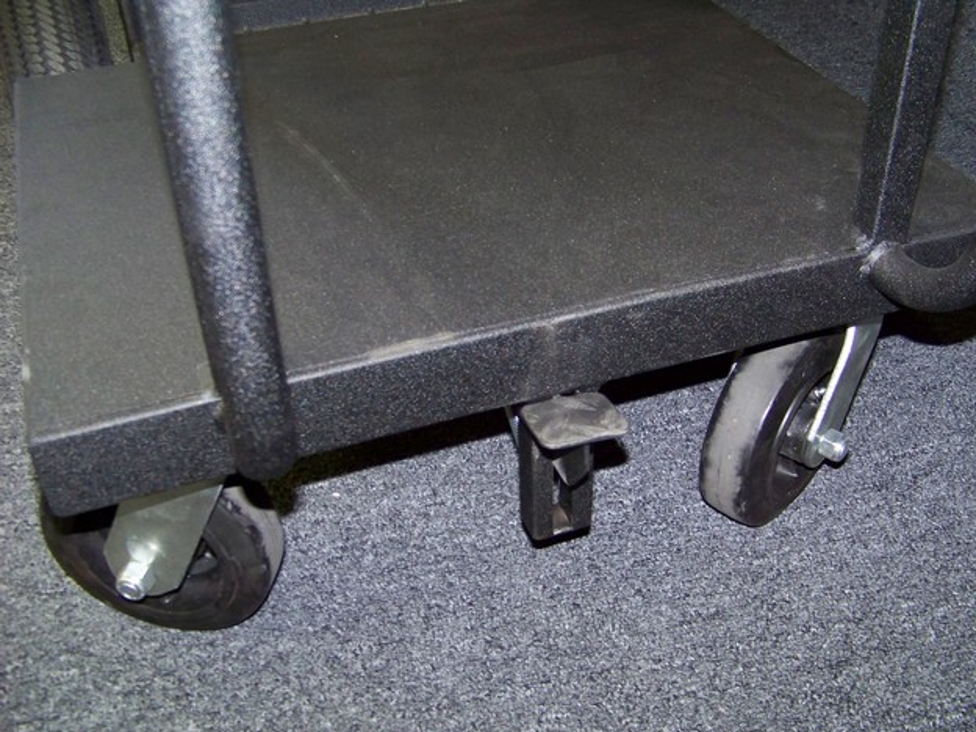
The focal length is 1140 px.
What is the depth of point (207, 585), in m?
0.649
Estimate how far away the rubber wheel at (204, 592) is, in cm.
69.4
